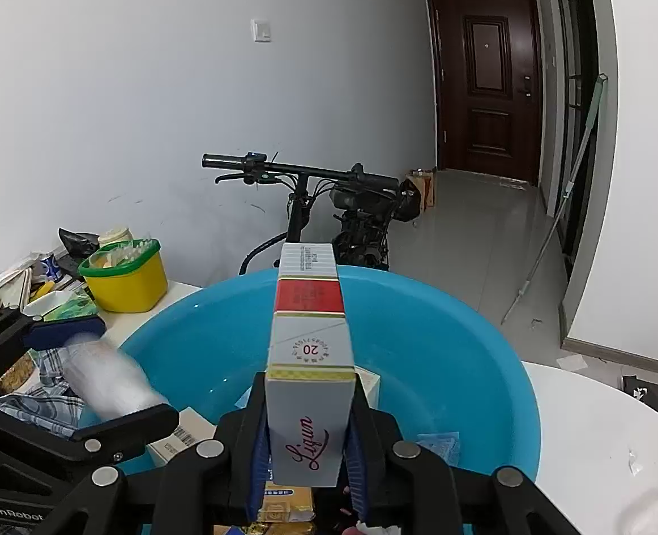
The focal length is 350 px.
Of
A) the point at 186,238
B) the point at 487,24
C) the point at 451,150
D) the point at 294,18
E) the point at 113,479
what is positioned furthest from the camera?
the point at 451,150

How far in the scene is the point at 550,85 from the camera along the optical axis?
2483 millimetres

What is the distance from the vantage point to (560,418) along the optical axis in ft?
0.911

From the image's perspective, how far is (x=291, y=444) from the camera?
0.092 m

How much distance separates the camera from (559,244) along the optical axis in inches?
86.89

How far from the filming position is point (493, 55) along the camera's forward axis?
291.2 centimetres

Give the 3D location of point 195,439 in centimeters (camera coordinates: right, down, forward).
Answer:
(-9.8, 12.6, 22.1)

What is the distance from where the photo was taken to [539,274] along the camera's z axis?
188.3 centimetres

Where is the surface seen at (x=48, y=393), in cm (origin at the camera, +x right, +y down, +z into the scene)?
(-32.9, 14.4, 29.1)

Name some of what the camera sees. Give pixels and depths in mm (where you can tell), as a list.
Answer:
- basin (503, 368): 232 mm
- long white-and-red cigarette carton (310, 357): 87 mm
- white table (616, 425)

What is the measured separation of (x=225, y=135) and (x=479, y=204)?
2554mm

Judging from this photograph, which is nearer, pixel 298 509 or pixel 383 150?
pixel 298 509

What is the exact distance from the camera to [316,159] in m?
1.592

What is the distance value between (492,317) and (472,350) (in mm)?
1520

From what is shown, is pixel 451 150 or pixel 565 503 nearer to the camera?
pixel 565 503

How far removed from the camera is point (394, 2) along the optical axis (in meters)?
2.140

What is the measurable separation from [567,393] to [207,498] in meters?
0.392

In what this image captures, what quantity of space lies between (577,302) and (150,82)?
1.736 meters
